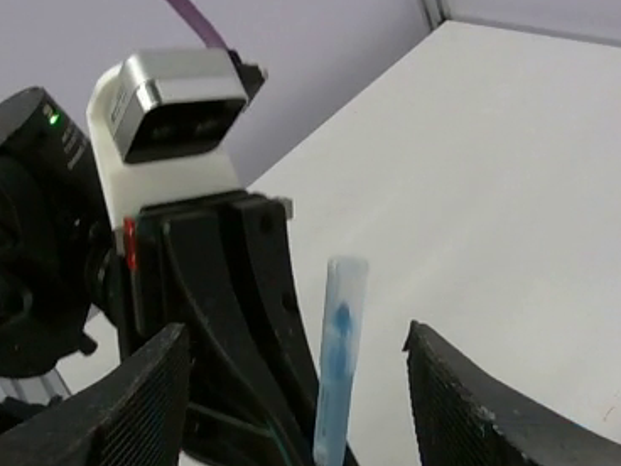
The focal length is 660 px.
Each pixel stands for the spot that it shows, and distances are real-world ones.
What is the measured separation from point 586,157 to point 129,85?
54.4cm

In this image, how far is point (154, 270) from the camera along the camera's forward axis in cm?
24.2

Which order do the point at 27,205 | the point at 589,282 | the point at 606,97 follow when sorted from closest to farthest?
the point at 27,205, the point at 589,282, the point at 606,97

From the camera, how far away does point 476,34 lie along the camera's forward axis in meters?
0.895

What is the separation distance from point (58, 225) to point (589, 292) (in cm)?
42.3

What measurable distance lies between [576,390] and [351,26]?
2.054 feet

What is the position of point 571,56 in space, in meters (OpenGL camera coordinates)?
(0.306, 0.207, -0.779)

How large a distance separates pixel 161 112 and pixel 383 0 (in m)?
0.804

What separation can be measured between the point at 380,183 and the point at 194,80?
533 mm

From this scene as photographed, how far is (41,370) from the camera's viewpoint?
1.138 ft

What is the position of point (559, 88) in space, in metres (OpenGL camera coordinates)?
(0.279, 0.162, -0.744)

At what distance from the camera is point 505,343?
1.760ft

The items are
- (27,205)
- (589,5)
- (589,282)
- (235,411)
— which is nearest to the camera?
(235,411)

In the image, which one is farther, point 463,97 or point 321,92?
point 321,92

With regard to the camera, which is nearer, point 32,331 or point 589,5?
point 32,331

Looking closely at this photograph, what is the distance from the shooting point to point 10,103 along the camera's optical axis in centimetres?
30.6

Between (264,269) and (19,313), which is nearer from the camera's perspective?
(264,269)

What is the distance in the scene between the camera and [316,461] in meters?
0.227

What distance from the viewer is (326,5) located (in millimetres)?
903

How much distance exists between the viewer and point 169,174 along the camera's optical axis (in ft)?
0.845

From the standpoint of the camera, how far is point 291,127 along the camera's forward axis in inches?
36.89

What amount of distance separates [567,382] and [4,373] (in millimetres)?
387

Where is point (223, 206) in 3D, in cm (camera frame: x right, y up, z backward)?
(-3.4, 1.0, -25.7)
